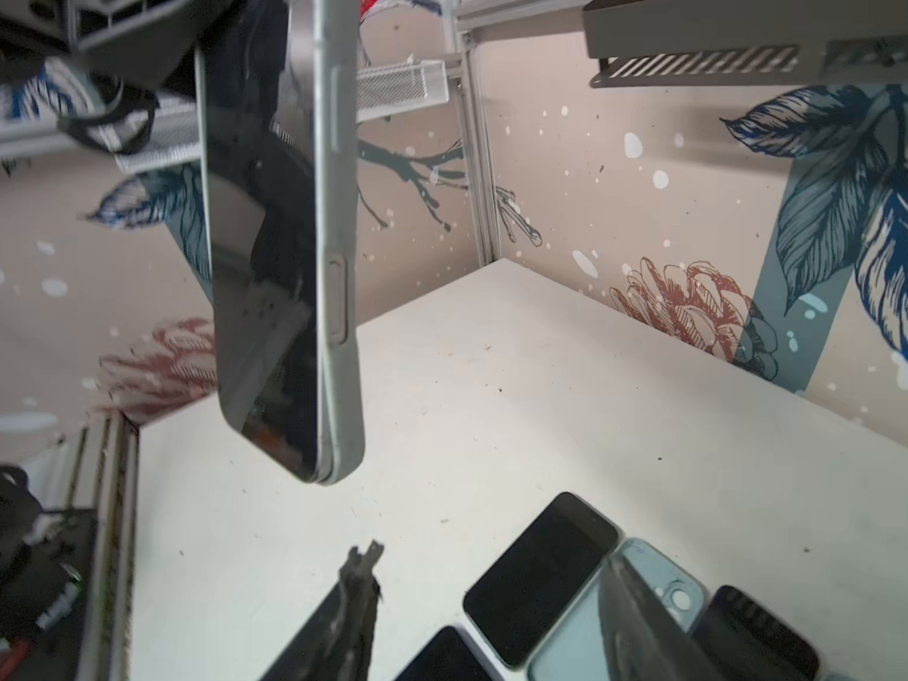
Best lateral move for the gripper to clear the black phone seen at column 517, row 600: left.
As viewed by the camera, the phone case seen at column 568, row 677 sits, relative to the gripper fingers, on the right.
